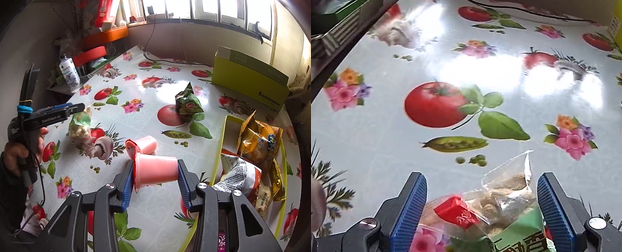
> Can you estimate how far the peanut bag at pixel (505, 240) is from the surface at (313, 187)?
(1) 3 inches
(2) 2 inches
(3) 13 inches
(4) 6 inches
(4)
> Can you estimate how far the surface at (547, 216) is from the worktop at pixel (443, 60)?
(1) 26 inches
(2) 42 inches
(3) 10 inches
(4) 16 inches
(3)
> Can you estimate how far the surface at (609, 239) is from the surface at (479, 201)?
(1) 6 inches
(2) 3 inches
(2)
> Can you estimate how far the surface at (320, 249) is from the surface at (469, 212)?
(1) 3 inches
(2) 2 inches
(1)
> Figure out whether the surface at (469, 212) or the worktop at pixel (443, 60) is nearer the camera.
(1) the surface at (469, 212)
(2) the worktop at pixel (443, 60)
(1)
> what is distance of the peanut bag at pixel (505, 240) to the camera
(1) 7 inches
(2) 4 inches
(2)
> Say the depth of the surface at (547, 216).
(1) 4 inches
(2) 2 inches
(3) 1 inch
(1)
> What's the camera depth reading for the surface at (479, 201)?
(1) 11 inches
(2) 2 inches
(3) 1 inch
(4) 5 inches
(4)
